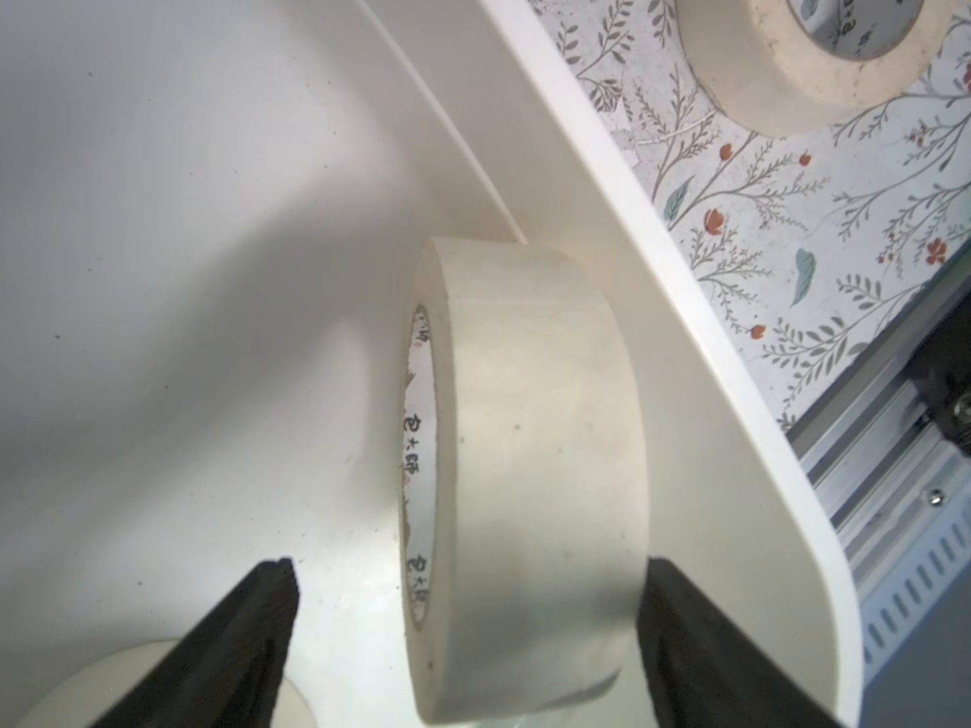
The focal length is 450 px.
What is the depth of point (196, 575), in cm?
16.9
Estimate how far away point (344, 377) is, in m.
0.177
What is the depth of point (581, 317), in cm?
9.2
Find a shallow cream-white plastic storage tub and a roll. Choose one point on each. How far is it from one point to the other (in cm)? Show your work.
Shallow cream-white plastic storage tub: at (156, 143), depth ~ 15.9 cm
Roll: at (788, 76), depth ~ 18.1 cm
Difference across the image ~ 24.4 cm
Depth difference = 18.1 - 15.9 = 2.2 cm
Straight-line distance = sqrt(difference across the image**2 + depth difference**2) = sqrt(24.4**2 + 2.2**2) = 24.5 cm
